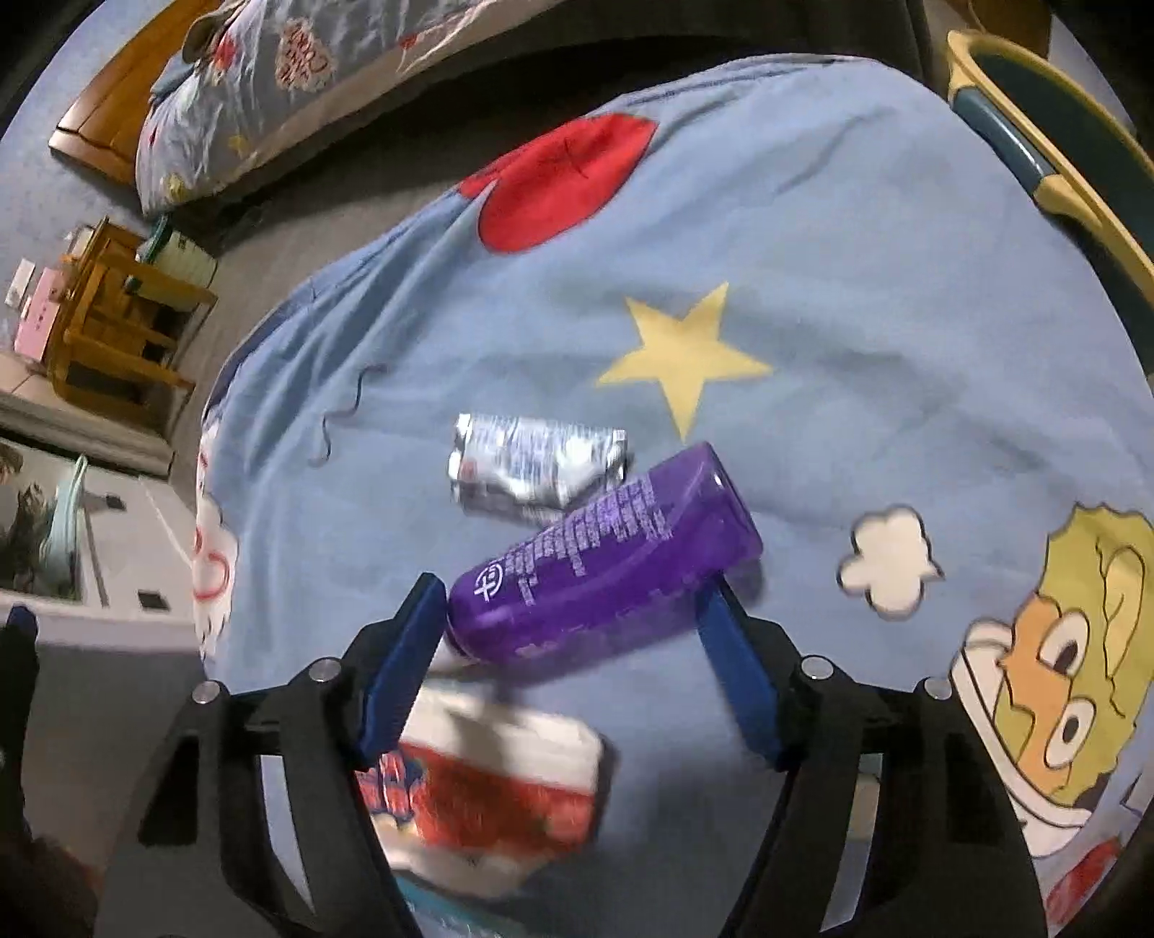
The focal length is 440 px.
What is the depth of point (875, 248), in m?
0.113
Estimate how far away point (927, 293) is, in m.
0.104
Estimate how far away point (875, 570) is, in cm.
10.0
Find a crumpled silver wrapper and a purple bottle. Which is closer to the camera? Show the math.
Crumpled silver wrapper: pixel (533, 466), depth ≈ 13.6 cm
Purple bottle: pixel (606, 563), depth ≈ 10.3 cm
Compare the depths: 10.3 < 13.6
Closer: purple bottle
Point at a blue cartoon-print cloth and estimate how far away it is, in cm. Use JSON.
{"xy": [830, 304], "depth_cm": 11.7}
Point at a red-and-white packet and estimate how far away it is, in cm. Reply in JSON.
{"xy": [497, 780], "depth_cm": 10.9}
